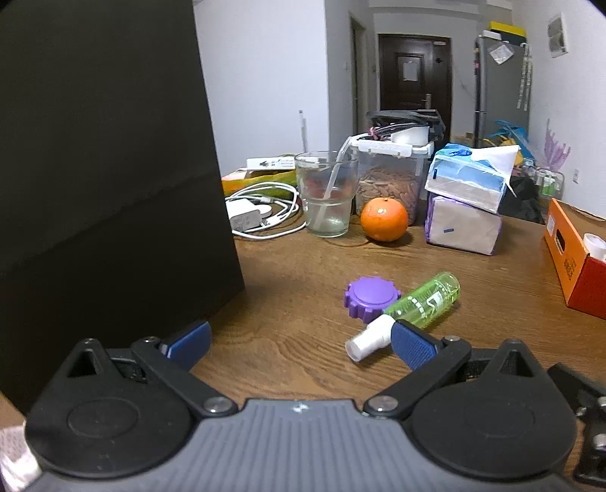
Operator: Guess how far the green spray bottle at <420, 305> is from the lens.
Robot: The green spray bottle at <420, 305> lies at roughly 21.5 centimeters from the camera.
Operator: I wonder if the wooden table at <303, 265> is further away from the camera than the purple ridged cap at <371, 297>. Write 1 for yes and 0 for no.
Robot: 1
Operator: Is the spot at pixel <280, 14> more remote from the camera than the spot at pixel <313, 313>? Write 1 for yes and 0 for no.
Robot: 1
